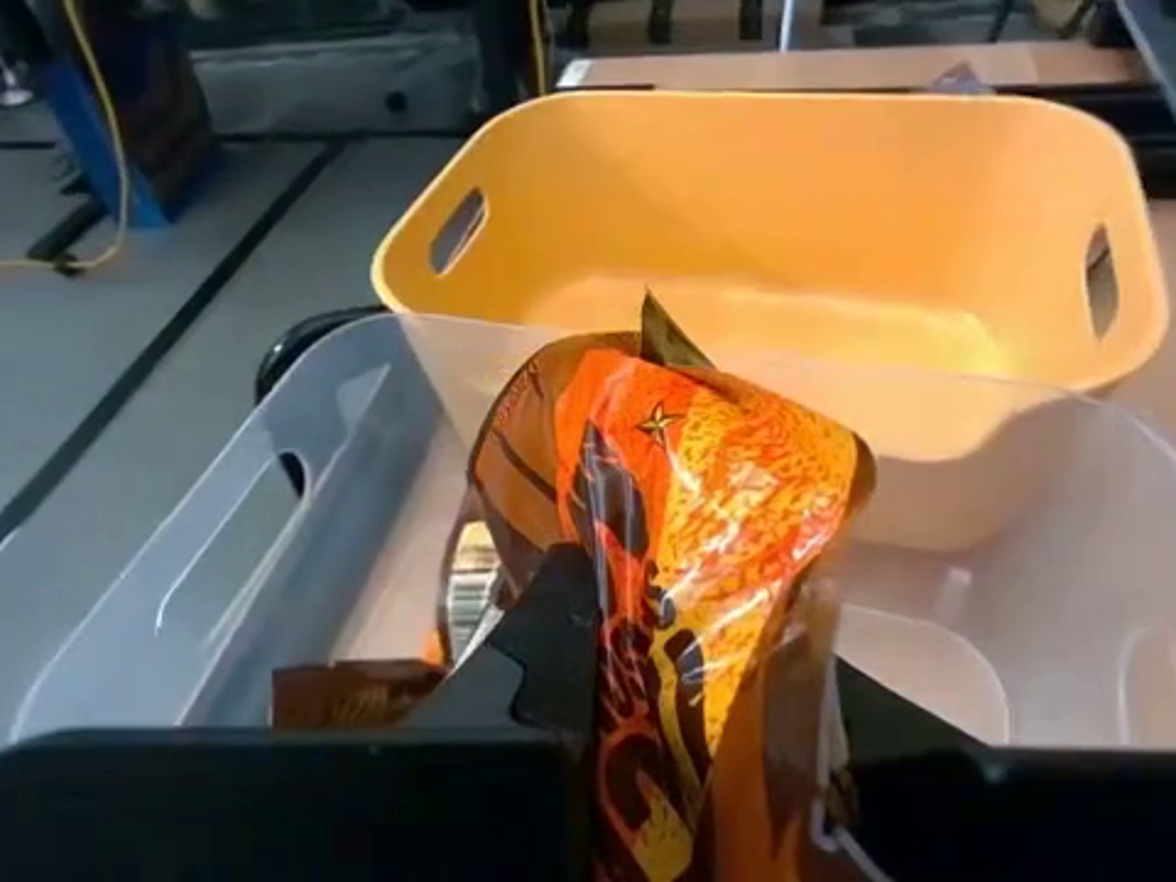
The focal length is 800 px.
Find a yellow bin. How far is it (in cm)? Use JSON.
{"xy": [772, 233], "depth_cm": 30.3}
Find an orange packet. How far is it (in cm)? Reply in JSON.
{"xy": [687, 525], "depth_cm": 8.1}
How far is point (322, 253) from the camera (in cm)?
215.6
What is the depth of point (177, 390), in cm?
180.5
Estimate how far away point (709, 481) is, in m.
0.083
